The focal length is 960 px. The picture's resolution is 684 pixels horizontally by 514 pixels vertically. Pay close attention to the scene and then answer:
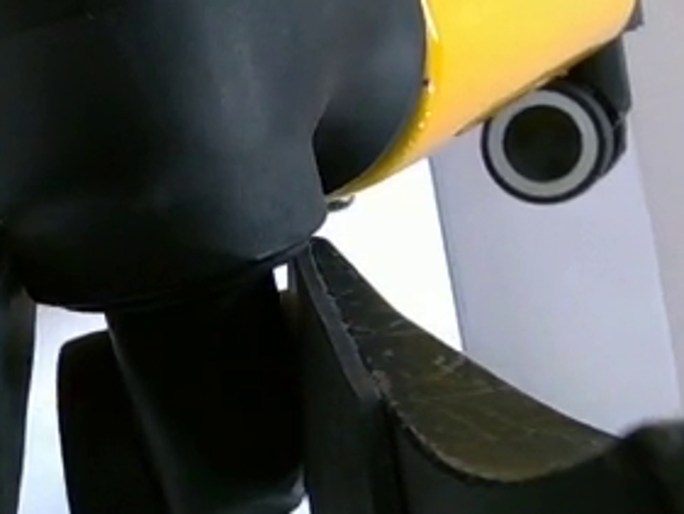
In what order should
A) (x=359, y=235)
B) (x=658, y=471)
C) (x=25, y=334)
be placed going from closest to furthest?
(x=658, y=471) → (x=25, y=334) → (x=359, y=235)

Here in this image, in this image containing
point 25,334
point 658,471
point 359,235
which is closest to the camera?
point 658,471

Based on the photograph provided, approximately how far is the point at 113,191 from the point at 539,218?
75.8 centimetres

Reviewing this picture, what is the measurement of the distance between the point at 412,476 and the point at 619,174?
778 mm

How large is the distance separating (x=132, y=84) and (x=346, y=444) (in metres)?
0.049

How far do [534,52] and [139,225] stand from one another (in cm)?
15.0

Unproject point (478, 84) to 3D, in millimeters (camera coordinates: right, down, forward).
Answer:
(28, -37, 205)

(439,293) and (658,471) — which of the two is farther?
(439,293)

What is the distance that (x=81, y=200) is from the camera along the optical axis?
121mm

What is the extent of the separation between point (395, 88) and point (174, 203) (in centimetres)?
5.2

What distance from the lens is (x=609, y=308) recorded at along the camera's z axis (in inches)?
32.84

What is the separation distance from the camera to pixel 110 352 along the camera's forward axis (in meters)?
0.147

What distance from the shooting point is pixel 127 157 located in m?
0.117

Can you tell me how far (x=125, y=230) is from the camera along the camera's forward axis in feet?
0.396

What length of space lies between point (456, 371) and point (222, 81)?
0.155 feet

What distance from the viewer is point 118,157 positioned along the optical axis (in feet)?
0.386

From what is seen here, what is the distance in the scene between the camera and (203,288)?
127 mm

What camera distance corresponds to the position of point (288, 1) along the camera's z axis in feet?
0.416

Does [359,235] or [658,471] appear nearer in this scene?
[658,471]

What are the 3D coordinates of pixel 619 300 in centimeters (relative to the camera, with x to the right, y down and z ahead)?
(22.5, 3.3, 83.0)

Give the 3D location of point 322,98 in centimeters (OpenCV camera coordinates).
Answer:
(-0.3, -2.3, 13.7)

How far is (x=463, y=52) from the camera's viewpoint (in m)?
0.191
